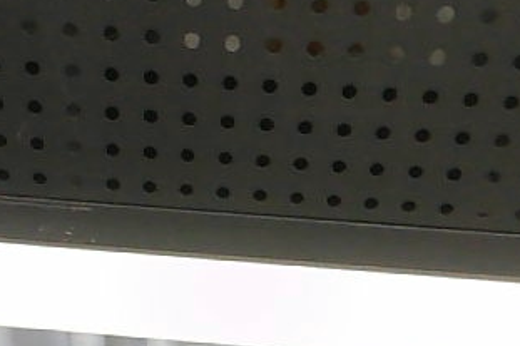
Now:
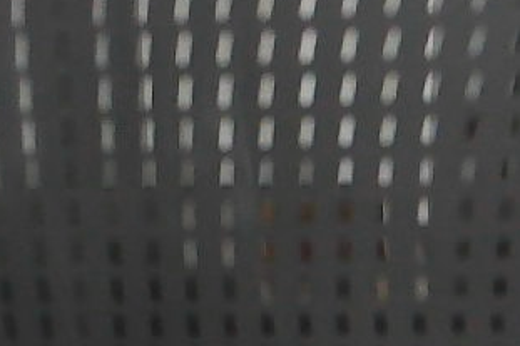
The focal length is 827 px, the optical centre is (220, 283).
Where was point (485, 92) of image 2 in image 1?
out of view
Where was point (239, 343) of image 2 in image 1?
[238, 102]
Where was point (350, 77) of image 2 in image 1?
out of view
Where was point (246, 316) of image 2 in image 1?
[247, 73]
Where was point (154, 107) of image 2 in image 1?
out of view
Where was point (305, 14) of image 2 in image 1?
out of view
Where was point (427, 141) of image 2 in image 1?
out of view
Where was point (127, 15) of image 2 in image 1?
out of view
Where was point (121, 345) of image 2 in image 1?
[111, 93]
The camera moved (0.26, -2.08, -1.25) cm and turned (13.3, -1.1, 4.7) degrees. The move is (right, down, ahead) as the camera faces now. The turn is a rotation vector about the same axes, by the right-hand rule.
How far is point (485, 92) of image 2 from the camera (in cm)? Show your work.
Match in image 1: out of view, so can't triangulate
Depth by eye ≈ 32.1 cm
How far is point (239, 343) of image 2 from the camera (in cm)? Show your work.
Match in image 1: (238, 102)
Lens distortion: small
With the camera's turn undone = (238, 102) rotated by (-13.3, 1.1, -4.7) degrees = (247, 295)
Parallax in y = 295 - 343 = -48 px
Pixels from centre = 295 - 283 = 12 px
Depth = (focal length × move down - pixels from centre × move ahead) / parallax = (827 × (-2.08) - 12 × (-1.25)) / (-48) = (-1720.16 - (-15)) / (-48) = -1705.16 / (-48) = 35.5 cm
